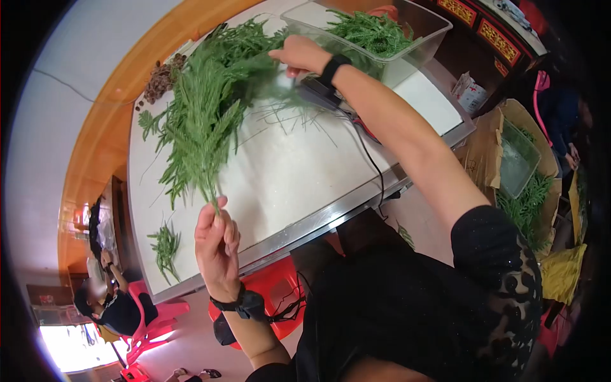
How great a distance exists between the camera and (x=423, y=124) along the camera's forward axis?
0.705ft

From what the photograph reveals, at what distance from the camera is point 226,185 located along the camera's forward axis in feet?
1.359

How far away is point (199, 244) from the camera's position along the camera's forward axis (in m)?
0.228

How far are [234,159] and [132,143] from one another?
62.4cm

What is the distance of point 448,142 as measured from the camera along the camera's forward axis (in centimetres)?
31.7

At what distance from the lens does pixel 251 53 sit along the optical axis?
0.376 meters

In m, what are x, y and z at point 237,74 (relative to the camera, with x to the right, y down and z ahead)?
(-0.135, -0.250, 0.328)

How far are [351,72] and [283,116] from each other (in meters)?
0.208

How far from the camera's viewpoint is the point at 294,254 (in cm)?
60.4

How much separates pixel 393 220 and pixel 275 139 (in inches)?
33.36

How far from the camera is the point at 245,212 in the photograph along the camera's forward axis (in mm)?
391

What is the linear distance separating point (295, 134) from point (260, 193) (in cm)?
14.2

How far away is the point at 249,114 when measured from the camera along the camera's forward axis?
1.420 ft

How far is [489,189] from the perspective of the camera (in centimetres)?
50.4

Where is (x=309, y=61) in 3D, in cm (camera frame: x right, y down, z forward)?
(0.9, -20.8, 25.0)

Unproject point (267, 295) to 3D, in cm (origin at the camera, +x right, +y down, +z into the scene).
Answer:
(-14.5, 40.5, 70.6)
